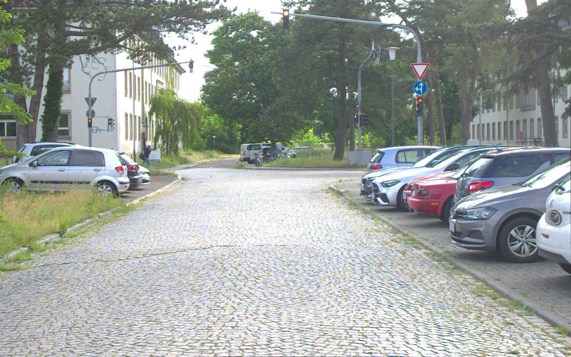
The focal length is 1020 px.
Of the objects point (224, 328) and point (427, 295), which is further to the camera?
point (427, 295)

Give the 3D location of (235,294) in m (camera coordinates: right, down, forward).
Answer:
(-0.49, 1.20, 10.29)

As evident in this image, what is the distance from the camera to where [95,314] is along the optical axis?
932 cm

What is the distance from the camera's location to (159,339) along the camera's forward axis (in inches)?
315

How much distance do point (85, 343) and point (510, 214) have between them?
7.07 meters

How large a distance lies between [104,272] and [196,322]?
390 cm

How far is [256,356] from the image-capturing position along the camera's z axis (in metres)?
7.33

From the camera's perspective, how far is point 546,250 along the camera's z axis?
37.7 feet

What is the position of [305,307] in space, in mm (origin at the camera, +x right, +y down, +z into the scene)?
(210, 1235, 9569)

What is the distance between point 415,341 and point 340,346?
633 mm

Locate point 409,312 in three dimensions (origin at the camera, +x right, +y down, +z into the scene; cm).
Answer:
(115, 125, 935)

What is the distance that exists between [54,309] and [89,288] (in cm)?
125

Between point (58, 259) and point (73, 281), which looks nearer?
point (73, 281)

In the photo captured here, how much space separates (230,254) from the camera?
13.9 m

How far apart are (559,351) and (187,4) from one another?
39.7 metres

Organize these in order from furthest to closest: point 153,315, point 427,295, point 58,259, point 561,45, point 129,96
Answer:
point 129,96 → point 561,45 → point 58,259 → point 427,295 → point 153,315

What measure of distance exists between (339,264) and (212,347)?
5532mm

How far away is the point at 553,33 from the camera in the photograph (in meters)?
29.2

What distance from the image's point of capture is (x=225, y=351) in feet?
24.7

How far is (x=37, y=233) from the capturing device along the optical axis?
1579 centimetres

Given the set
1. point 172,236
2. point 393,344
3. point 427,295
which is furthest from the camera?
point 172,236

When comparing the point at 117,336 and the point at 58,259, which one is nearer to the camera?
the point at 117,336

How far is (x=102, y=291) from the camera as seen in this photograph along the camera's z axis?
10.7 meters
